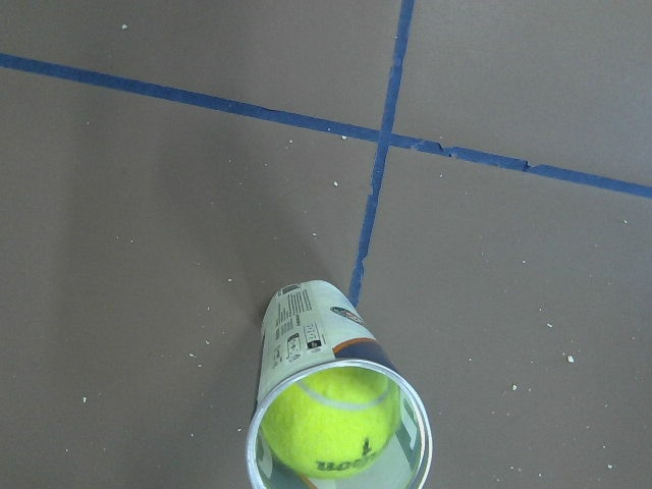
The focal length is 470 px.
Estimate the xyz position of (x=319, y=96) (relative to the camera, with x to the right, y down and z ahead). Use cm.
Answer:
(-0.5, -12.0, 37.9)

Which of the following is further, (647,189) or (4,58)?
(647,189)

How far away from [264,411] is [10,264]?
0.950 ft

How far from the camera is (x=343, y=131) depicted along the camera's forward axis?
0.384 metres

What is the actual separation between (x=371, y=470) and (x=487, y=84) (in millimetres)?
310

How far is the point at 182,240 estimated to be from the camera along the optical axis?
1.250 ft

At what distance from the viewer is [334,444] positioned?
0.241m

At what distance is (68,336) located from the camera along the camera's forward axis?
38.0 centimetres

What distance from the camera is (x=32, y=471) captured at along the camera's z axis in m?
0.390

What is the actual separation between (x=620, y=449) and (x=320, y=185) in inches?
14.99

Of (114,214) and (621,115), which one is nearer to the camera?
(114,214)

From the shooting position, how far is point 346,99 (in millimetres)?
381

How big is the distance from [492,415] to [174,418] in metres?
0.280

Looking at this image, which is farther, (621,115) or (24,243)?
(621,115)

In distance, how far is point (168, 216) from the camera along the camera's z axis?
1.239ft

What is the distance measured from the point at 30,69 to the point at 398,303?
34.3cm

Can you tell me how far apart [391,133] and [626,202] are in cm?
22.0

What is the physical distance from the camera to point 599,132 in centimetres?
40.6

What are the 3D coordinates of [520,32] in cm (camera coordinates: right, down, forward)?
(16.0, -17.7, 38.9)

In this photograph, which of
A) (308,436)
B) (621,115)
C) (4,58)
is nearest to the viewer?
(308,436)

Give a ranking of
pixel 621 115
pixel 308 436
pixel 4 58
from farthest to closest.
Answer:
pixel 621 115
pixel 4 58
pixel 308 436

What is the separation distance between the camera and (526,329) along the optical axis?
42.2 cm

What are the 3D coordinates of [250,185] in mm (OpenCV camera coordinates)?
(-61, -49, 381)
